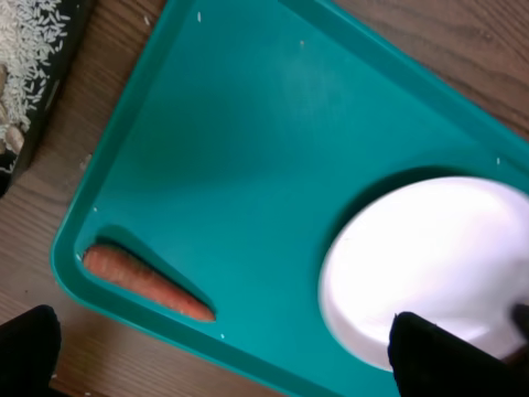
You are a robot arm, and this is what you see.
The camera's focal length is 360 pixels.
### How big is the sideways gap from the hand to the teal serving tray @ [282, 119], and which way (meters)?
right by 0.043 meters

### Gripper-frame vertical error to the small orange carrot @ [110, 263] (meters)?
down by 0.098 meters

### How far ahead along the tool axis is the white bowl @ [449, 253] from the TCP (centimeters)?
19.2 centimeters

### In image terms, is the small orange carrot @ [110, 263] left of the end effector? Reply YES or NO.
YES

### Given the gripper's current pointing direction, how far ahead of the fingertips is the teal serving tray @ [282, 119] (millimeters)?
200 millimeters

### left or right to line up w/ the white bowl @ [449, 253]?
right

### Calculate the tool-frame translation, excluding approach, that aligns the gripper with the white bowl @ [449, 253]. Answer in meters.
right by 0.199 meters, down by 0.110 meters

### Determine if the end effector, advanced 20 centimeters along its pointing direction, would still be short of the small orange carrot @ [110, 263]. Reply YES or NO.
NO

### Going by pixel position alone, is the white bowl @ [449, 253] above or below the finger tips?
above

